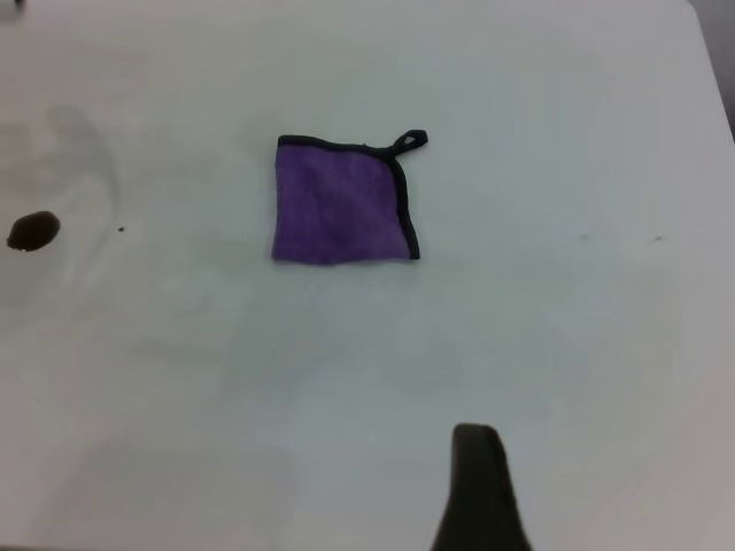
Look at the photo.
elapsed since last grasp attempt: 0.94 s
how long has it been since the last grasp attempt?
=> It has been 0.94 s since the last grasp attempt.
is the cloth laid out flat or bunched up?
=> Laid out flat
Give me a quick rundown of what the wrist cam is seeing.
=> A purple cloth with black edging and a small loop at one corner is lying on a whitish, smudged surface. There's a dark brown blob near the left edge with a tiny dark speck beside it. A blurry black shape, probably part of the gripper, pokes in from the bottom.
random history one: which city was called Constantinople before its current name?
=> Istanbul was formerly called Constantinople.
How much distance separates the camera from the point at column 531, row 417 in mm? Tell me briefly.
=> About 487 millimetres from the camera.
